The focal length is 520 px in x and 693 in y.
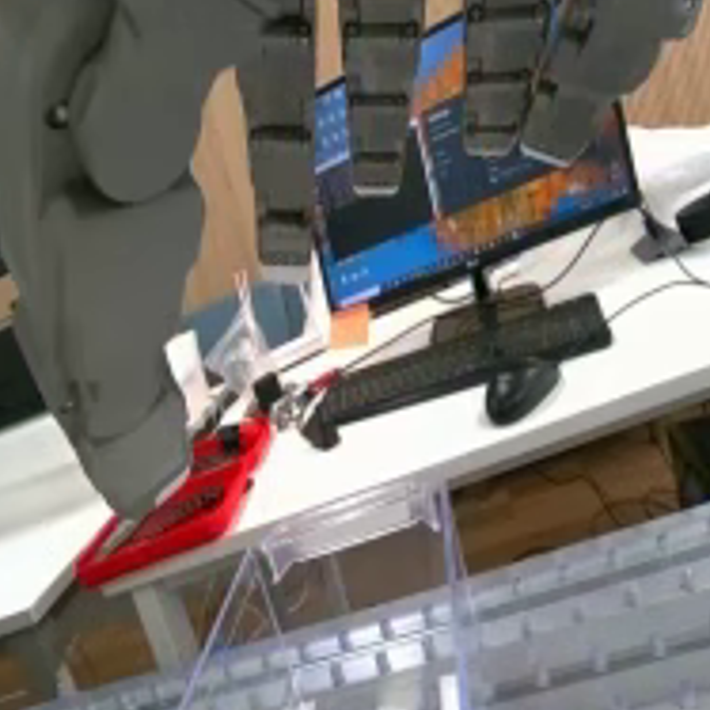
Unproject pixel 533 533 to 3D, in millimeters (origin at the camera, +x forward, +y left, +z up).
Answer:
(1762, -601, -453)

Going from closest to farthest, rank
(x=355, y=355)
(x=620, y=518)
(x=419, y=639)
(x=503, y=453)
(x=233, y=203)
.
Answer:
(x=419, y=639) → (x=503, y=453) → (x=355, y=355) → (x=620, y=518) → (x=233, y=203)

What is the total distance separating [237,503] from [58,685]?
0.934 feet

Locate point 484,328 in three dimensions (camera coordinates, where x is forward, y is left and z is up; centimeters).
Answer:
(86.1, -21.3, 3.3)

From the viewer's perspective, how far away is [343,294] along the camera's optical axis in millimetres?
983

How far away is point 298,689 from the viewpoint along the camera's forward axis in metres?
0.27

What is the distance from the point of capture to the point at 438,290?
1.32 m

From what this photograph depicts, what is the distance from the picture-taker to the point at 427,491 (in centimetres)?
25.4

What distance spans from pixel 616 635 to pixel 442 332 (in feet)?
2.39

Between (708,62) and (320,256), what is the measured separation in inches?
81.61

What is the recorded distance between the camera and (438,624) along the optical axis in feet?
0.91

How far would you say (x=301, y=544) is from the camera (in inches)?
10.63

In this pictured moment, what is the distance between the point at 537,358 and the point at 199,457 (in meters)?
0.55

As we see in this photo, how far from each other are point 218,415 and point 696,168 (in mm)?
1041

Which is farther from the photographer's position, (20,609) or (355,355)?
(355,355)

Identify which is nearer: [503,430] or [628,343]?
[503,430]

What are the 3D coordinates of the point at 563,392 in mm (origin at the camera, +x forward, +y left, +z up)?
(601, -241, -33)

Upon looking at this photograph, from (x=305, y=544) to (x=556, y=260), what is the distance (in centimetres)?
96.6

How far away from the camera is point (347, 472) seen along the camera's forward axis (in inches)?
25.52

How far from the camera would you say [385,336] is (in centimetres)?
113.6

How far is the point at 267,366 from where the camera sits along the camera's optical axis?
1.09 m

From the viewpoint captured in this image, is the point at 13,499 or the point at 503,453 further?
the point at 13,499

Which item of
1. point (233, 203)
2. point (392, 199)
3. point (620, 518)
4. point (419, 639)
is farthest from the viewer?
point (233, 203)
